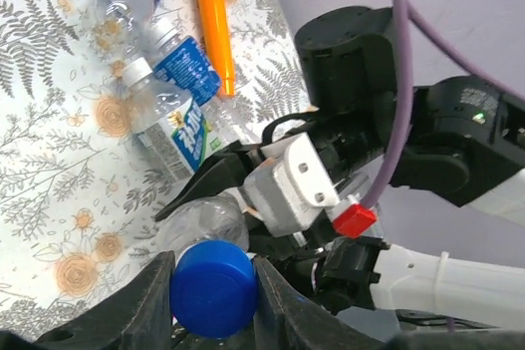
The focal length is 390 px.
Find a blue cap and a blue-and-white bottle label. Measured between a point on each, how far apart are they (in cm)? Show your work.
Blue cap: pixel (213, 284), depth ~ 12.4 cm
Blue-and-white bottle label: pixel (187, 67), depth ~ 42.1 cm
Offset across the image ~ 18.6 cm
Depth offset = 42.1 - 12.4 = 29.7 cm
Straight-line distance = sqrt(offset across the image**2 + depth offset**2) = sqrt(18.6**2 + 29.7**2) = 35.0 cm
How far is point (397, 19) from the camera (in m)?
0.238
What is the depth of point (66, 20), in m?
0.398
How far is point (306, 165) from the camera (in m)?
0.226
